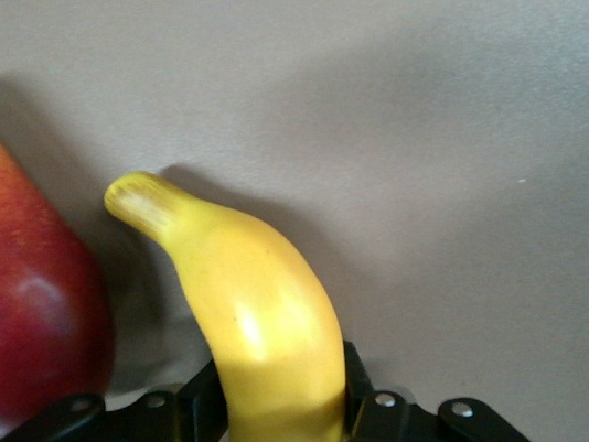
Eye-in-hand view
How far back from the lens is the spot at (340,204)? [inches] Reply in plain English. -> Around 5.8 inches.
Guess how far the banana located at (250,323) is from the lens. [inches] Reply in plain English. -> The depth is 4.5 inches.
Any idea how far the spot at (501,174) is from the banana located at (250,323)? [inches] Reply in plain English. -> Roughly 3.7 inches.
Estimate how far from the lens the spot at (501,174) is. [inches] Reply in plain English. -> The camera is 5.5 inches from the spot at (501,174).
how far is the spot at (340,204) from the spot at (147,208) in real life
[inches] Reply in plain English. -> Roughly 2.4 inches in a straight line.
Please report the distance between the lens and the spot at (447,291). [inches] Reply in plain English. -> Its depth is about 5.8 inches.
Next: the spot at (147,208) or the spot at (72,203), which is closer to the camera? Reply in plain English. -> Looks like the spot at (147,208).
